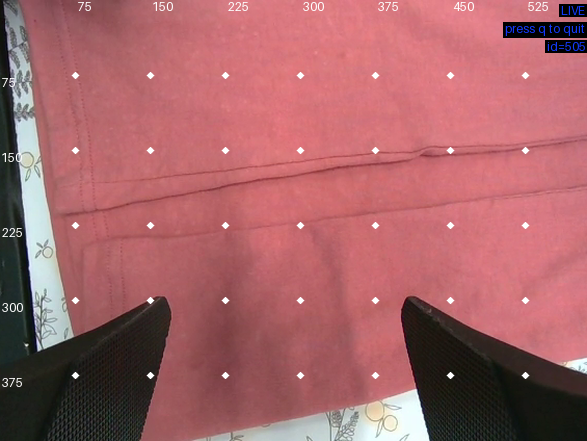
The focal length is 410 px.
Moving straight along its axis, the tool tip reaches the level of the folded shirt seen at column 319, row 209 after 3.2 inches.
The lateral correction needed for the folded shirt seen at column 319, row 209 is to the right.
